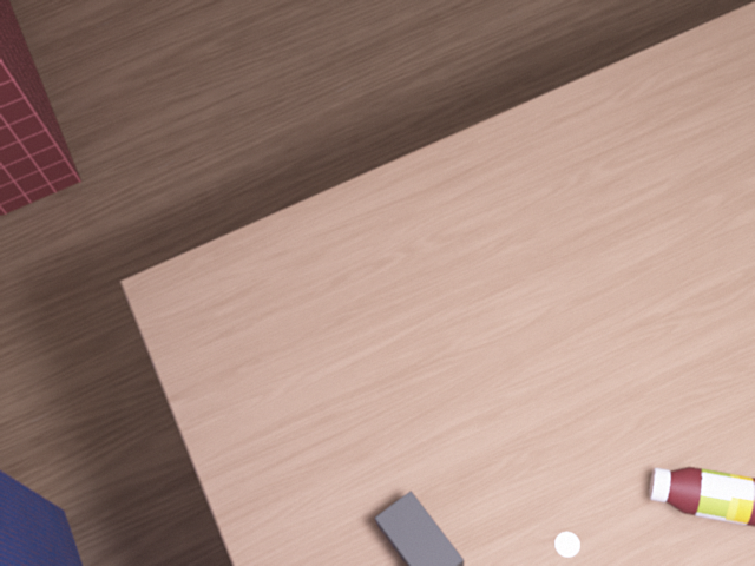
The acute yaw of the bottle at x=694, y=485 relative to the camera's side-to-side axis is 12 degrees.
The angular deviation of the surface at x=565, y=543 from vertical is 90 degrees.
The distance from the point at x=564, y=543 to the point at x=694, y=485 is 13.1cm.
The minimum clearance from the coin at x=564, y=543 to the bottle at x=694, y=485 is 7.7cm.
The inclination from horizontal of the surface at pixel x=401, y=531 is 0 degrees.
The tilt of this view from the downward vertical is 25 degrees.
